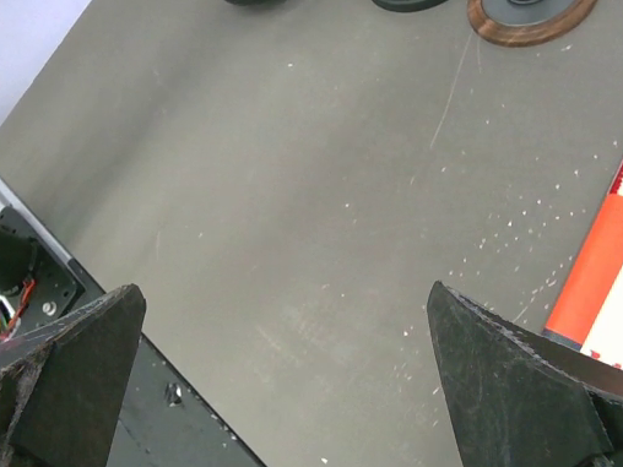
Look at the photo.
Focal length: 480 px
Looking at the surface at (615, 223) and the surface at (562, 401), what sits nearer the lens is the surface at (562, 401).
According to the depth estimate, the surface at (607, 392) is 7.2 centimeters from the camera.
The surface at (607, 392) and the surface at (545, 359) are 1.8 centimeters apart.
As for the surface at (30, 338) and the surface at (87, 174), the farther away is the surface at (87, 174).
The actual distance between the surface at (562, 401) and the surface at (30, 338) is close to 10.0 centimeters.
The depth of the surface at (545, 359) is 9.0 centimeters.
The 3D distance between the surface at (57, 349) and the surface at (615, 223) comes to 30.6 centimeters.
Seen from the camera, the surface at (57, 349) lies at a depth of 9.3 centimeters.
